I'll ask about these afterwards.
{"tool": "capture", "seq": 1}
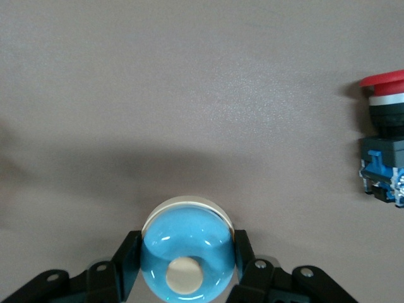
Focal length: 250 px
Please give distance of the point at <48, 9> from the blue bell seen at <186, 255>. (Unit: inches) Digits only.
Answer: 6.6
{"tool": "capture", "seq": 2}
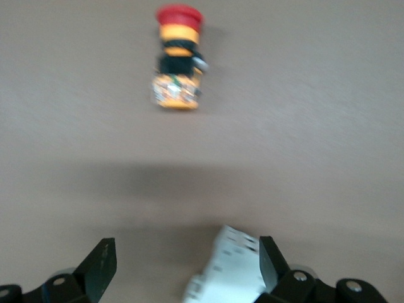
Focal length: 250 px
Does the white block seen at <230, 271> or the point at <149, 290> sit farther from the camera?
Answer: point at <149, 290>
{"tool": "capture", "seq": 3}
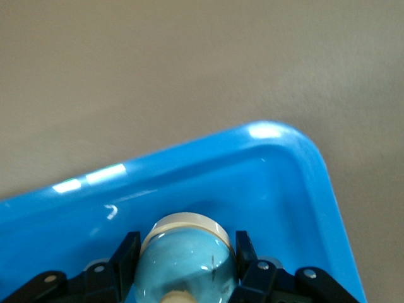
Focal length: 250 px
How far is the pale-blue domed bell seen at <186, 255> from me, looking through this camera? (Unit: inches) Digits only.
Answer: 4.8
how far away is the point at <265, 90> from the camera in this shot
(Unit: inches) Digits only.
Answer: 7.0
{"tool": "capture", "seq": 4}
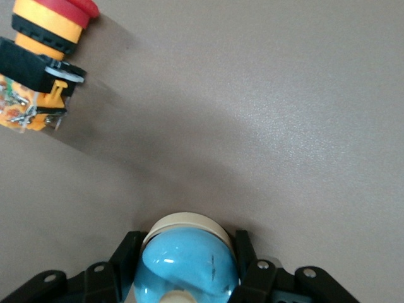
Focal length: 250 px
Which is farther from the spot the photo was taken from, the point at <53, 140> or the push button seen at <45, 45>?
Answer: point at <53, 140>
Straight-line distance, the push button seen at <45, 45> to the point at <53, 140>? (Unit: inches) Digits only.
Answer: 2.2
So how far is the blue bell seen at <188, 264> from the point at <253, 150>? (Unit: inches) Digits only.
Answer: 2.8
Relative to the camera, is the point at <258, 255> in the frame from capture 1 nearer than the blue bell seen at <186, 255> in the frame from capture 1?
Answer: No
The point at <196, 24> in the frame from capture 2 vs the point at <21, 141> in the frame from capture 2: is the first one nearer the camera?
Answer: Yes
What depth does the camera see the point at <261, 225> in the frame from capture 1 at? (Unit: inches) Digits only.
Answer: 6.5
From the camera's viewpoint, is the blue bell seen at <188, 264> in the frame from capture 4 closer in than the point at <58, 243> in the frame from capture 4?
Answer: Yes
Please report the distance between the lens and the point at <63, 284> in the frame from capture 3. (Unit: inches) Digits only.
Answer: 4.1
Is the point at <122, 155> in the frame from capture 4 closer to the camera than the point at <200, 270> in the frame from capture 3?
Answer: No
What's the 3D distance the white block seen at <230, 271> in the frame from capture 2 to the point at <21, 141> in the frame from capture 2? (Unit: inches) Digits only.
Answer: 9.2
